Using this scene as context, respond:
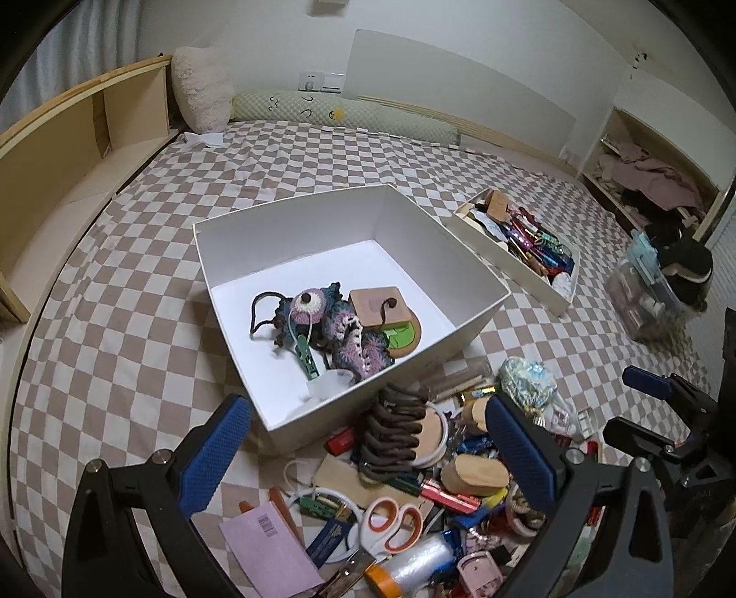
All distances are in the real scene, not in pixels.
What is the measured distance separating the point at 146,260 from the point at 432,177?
71.1 centimetres

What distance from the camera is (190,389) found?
269 mm

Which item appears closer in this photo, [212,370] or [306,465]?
[306,465]

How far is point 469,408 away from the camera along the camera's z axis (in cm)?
30.4

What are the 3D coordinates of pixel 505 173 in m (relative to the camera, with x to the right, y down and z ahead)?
(0.535, -0.544, 0.882)

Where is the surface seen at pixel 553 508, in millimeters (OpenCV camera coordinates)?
(52, 53, 51)

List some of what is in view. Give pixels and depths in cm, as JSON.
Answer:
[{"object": "pink card", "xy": [269, 549], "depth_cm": 17.6}, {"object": "white open box", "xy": [478, 271], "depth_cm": 34.3}, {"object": "tan wooden block", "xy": [380, 305], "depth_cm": 37.6}, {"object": "green clip", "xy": [306, 357], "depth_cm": 31.3}]

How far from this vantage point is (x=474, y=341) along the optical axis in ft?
1.31

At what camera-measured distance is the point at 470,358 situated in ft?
1.25

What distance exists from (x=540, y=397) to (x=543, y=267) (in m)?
0.30

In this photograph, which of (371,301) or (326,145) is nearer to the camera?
(371,301)

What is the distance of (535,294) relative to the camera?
49.6 cm

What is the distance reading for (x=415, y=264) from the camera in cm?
43.9

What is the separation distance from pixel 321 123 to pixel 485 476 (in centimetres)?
104.9

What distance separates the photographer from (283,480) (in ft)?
0.79

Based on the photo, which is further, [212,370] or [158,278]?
[158,278]

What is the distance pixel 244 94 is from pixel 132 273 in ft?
2.66

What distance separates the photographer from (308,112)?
2.570ft
